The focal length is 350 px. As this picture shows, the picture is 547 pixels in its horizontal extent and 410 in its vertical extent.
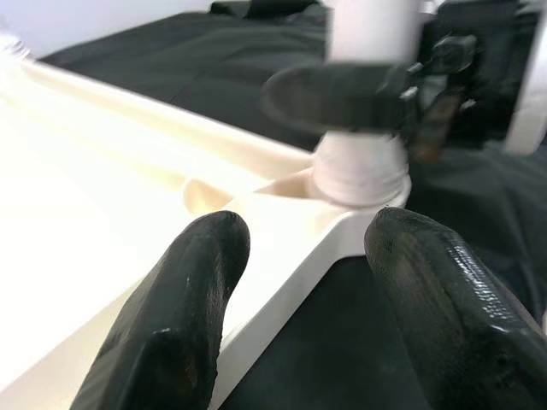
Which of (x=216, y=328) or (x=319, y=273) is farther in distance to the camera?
(x=319, y=273)

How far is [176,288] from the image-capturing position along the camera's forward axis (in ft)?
0.204

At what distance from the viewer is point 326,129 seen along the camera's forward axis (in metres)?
0.123

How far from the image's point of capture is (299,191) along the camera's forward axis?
7.19 inches

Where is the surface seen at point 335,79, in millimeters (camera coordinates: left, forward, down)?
(-18, 114, -41)

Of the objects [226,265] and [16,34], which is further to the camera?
[16,34]

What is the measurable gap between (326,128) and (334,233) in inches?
2.15

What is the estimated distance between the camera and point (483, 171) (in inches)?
9.59

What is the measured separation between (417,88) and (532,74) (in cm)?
3.5

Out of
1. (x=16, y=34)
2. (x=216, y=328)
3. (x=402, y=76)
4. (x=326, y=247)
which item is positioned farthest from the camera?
(x=16, y=34)

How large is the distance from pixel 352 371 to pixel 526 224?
0.479 feet

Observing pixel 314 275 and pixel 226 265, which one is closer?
pixel 226 265

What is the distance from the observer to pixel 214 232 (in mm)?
81

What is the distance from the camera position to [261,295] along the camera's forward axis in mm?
134

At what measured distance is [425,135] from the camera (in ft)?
0.441

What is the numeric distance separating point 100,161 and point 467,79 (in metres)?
0.234

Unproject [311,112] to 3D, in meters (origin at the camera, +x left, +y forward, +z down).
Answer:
(-0.011, 0.121, -0.032)

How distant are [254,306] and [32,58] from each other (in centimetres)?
54.9

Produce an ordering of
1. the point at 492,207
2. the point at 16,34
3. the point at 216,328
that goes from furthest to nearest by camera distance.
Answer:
1. the point at 16,34
2. the point at 492,207
3. the point at 216,328

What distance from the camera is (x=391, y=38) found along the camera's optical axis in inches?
4.54

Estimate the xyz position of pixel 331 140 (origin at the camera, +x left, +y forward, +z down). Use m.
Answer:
(-0.023, 0.156, -0.029)

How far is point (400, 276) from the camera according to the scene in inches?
3.17

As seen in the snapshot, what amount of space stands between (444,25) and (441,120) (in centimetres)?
3.3
